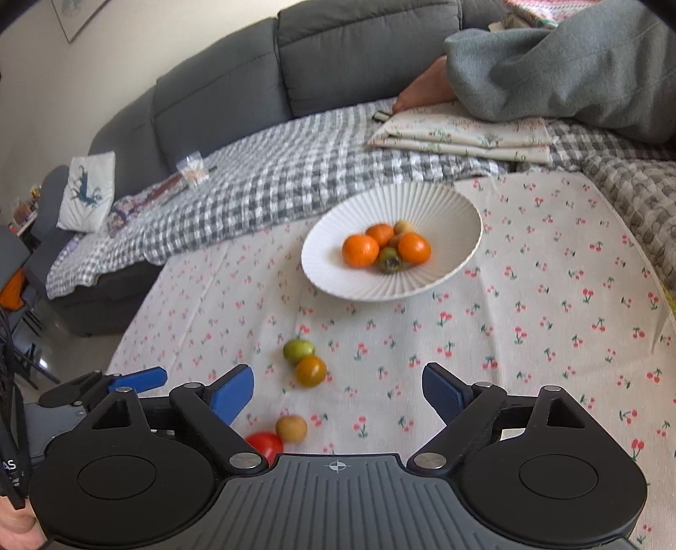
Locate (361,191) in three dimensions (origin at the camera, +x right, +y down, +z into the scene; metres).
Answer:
(0.035, -0.161, 0.481)

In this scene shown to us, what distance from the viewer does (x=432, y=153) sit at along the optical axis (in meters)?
0.46

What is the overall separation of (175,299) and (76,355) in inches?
53.50

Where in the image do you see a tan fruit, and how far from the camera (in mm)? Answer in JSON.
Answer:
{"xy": [291, 428], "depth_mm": 254}

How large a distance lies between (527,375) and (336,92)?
90.1 centimetres

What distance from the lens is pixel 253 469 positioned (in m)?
0.06

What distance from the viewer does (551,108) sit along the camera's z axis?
1.181 ft

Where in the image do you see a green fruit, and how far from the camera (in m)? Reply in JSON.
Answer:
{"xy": [298, 350], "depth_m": 0.315}

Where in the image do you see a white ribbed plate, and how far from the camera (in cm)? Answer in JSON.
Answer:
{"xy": [448, 212], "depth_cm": 36.9}

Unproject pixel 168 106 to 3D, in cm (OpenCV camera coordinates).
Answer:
(-69.1, -75.6, 98.0)

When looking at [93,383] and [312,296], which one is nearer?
[93,383]

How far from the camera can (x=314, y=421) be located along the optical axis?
0.28 m

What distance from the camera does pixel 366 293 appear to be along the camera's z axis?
31.8 cm

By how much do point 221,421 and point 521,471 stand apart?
7.0 cm

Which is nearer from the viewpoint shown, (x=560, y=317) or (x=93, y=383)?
(x=93, y=383)

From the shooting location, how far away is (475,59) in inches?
15.88

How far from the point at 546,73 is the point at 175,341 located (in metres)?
0.72

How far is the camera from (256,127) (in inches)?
36.83

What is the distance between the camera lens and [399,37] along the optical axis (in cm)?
66.4

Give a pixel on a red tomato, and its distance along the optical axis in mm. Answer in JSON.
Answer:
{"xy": [265, 444], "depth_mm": 249}

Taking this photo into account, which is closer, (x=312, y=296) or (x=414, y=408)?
(x=414, y=408)
